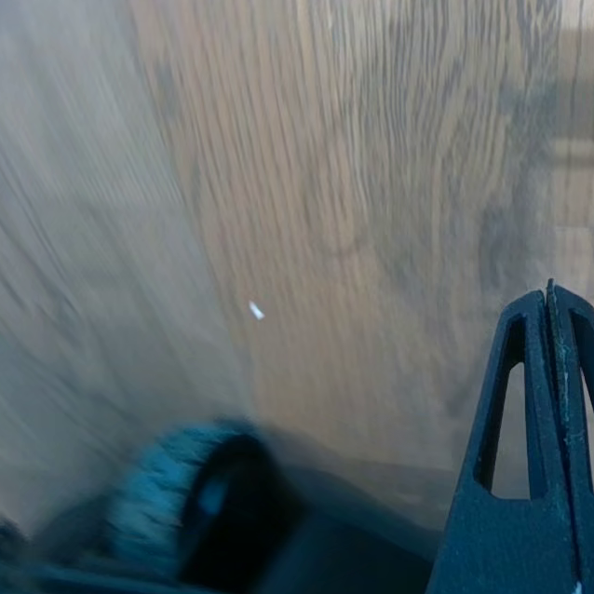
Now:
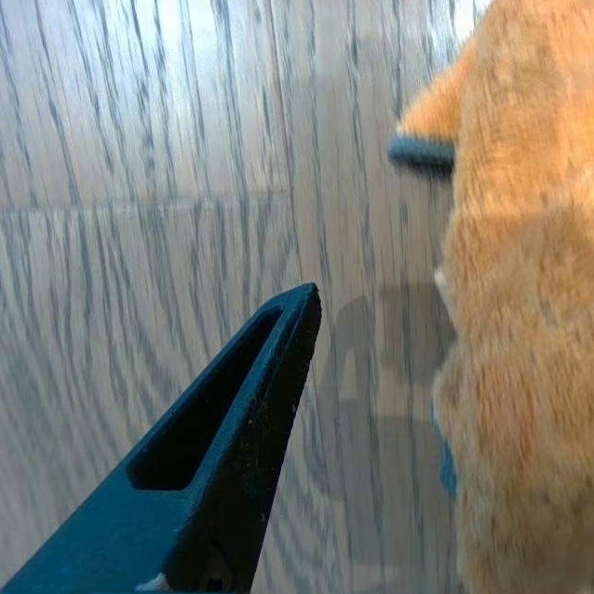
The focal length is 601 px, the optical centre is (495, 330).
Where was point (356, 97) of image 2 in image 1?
out of view
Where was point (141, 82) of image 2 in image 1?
out of view
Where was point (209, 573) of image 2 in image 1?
on the gripper
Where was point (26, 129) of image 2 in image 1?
out of view
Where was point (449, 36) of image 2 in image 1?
out of view
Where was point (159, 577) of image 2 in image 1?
on the gripper
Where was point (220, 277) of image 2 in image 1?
out of view
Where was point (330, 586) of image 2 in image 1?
out of view
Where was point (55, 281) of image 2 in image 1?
out of view
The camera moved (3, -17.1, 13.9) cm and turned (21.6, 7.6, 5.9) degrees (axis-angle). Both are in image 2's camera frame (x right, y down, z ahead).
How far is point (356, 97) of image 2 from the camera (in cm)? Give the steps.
Match in image 1: out of view, so can't triangulate
Depth by eye ≈ 16.1 cm
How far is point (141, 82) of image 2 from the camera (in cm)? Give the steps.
Match in image 1: out of view, so can't triangulate
Depth by eye ≈ 16.0 cm
